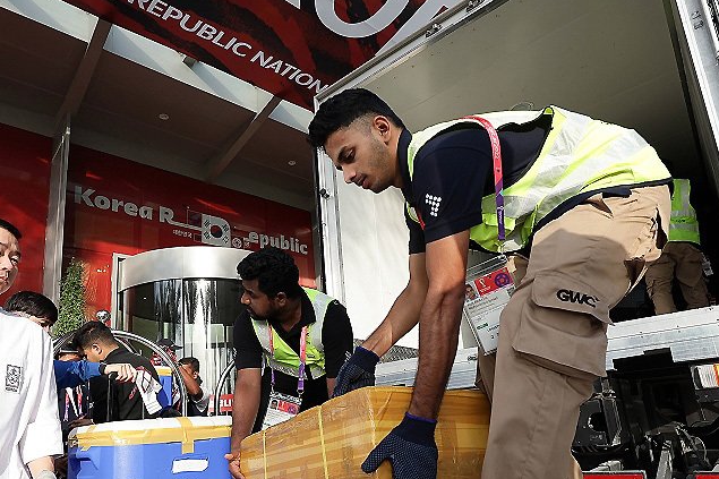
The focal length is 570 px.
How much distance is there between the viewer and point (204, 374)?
27.0 ft

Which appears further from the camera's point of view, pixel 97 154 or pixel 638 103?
pixel 97 154

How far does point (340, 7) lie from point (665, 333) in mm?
4277

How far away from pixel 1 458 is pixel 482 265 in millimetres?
3729

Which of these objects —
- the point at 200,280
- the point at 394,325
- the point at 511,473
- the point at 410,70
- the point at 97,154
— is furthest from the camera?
the point at 97,154

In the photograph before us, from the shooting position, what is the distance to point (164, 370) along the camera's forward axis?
414cm

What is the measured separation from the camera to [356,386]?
6.28ft

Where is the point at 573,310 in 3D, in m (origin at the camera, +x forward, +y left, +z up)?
(1.31, -0.51, -0.17)

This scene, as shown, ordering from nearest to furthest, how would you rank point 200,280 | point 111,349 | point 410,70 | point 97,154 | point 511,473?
point 511,473 < point 111,349 < point 410,70 < point 200,280 < point 97,154

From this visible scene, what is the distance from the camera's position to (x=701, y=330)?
8.52ft

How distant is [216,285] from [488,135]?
765cm

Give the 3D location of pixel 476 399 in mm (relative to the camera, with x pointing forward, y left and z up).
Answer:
(1793, -381, -522)

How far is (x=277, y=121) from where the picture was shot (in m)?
11.1

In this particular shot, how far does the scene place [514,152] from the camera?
163 cm

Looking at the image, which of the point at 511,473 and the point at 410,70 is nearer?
the point at 511,473

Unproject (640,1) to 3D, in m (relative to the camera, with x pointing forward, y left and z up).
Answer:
(4.35, -2.11, 1.77)

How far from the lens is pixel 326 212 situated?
193 inches

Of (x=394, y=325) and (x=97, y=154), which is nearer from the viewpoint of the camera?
(x=394, y=325)

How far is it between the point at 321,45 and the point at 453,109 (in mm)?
1478

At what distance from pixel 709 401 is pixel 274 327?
214 cm

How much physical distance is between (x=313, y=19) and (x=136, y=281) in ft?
17.7

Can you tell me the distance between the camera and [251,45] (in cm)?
571

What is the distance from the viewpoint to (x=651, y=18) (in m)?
4.51
